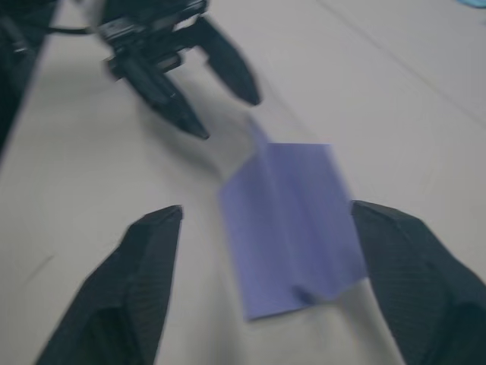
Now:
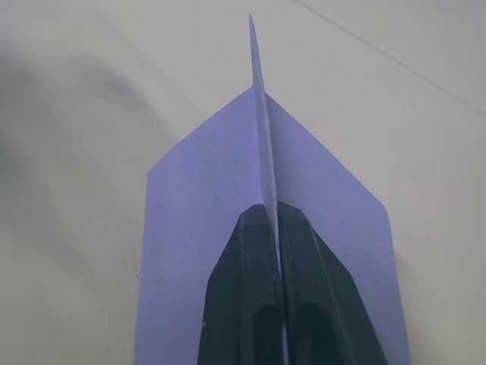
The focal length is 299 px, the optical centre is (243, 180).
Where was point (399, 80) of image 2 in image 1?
out of view
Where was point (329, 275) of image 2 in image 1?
on the gripper
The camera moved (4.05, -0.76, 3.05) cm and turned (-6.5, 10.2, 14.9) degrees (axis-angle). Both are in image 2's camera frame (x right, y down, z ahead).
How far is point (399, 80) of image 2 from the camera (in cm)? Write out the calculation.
Match in image 1: out of view, so can't triangulate
Estimated depth ≈ 26.4 cm
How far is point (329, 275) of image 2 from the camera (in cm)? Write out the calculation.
Match in image 1: it moves with the camera, so can't triangulate
Estimated depth ≈ 6.5 cm
